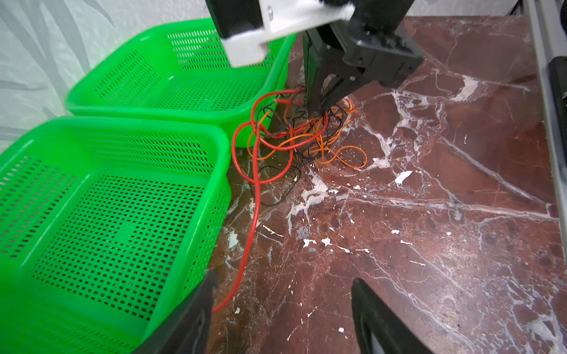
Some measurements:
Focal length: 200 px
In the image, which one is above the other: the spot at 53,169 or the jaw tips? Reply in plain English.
In the image, the spot at 53,169 is above the jaw tips.
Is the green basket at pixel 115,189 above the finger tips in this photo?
Yes.
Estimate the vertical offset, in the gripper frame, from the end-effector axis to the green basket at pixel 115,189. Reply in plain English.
It's 8.7 cm down.
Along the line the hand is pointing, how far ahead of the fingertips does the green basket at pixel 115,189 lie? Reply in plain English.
Close to 24.2 cm.
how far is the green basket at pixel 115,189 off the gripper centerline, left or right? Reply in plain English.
I'd say 28.8 cm left.
